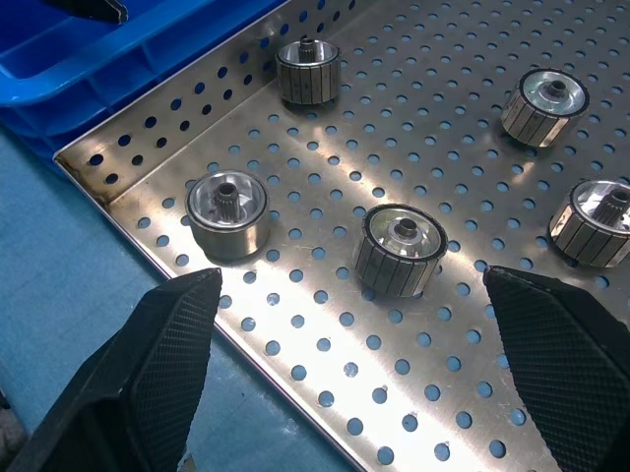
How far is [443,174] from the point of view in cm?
21.8

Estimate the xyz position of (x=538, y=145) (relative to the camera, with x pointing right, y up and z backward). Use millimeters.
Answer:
(130, 52, -221)

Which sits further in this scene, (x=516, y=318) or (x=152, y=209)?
(x=152, y=209)

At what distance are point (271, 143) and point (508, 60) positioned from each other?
17.3 cm

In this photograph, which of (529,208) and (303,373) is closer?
(303,373)

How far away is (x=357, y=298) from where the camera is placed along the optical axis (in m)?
0.18

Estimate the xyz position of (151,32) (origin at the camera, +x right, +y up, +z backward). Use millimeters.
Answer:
(-72, 92, -175)

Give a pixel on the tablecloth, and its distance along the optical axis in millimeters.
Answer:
(59, 286), 185 millimeters

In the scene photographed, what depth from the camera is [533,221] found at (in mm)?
206

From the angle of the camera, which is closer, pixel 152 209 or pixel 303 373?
pixel 303 373

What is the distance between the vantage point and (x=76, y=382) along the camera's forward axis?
0.201ft

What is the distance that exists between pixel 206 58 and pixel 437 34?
6.67 inches

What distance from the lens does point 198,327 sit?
86mm

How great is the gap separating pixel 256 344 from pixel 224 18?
0.17 metres

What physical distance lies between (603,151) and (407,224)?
0.496 feet

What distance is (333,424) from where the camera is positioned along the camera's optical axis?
0.16 m

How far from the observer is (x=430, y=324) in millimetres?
179

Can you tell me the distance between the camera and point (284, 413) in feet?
0.52
